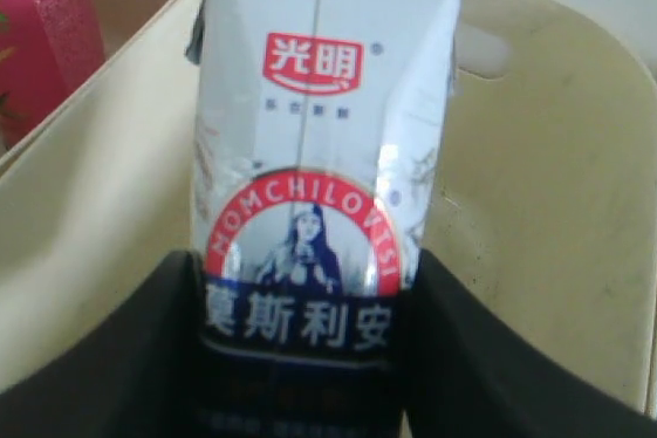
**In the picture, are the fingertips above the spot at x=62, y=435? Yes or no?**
yes

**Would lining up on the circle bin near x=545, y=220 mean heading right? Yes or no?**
yes

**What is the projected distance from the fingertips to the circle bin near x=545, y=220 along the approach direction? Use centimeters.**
12.9 centimeters

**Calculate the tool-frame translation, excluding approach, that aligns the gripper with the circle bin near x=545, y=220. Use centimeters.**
right 11.1 centimeters, down 5.5 centimeters

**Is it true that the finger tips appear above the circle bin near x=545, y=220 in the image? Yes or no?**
no

